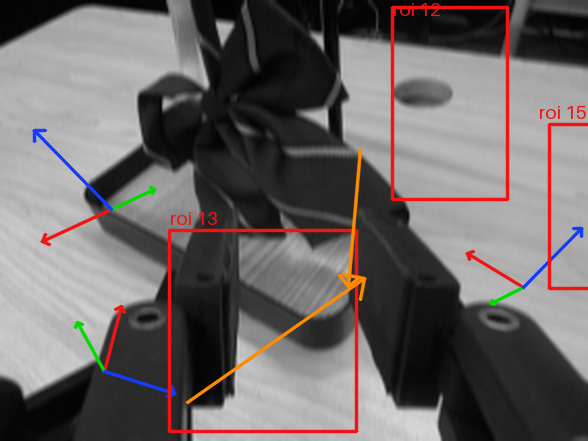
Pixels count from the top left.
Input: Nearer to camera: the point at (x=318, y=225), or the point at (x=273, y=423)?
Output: The point at (x=273, y=423)
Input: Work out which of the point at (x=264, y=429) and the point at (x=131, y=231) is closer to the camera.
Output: The point at (x=264, y=429)
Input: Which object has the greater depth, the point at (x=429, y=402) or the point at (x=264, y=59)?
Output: The point at (x=264, y=59)
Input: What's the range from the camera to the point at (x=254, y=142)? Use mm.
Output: 223 millimetres
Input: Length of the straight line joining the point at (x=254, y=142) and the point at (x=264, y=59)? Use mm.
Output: 47 millimetres
